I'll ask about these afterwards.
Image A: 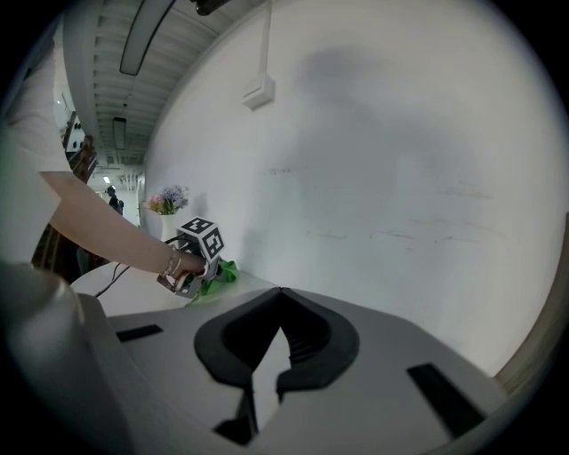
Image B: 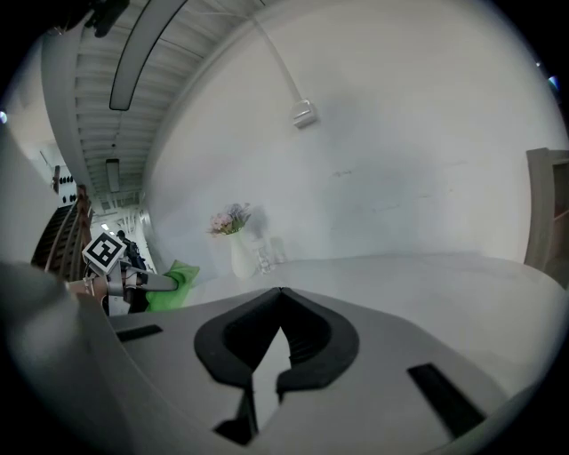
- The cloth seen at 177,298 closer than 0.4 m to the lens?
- yes
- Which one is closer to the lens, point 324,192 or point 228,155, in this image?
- Point 324,192 is nearer.
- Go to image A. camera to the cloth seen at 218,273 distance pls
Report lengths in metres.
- The cloth seen at 218,273 sits about 0.304 m away.
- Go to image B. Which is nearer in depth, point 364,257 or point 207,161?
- That's point 364,257.
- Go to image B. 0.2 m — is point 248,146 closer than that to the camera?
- no
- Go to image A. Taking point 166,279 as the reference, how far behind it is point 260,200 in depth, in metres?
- 0.154 m behind.
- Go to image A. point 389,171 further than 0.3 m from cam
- no
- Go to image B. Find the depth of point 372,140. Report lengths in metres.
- Somewhere near 0.358 m.
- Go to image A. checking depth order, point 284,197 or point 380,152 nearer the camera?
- That would be point 380,152.
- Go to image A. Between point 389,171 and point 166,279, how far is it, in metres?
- Looks like 0.485 m.
